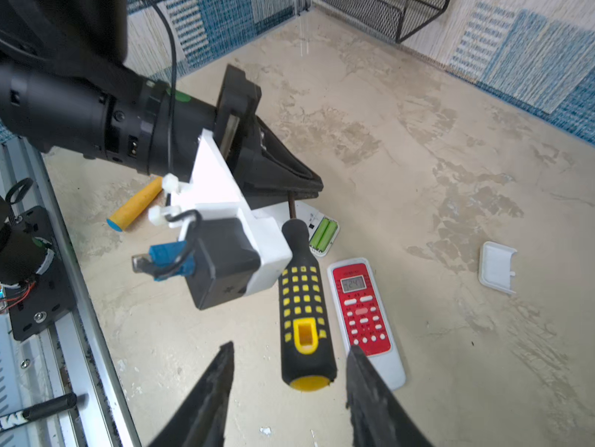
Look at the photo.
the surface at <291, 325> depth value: 12 cm
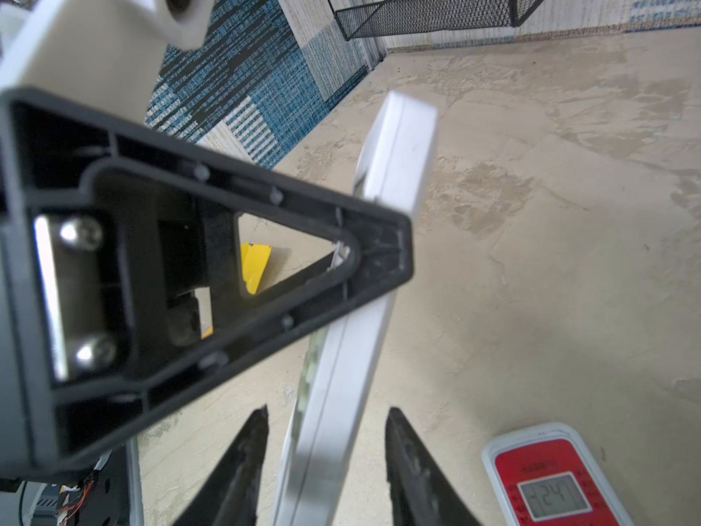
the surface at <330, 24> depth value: 61 cm
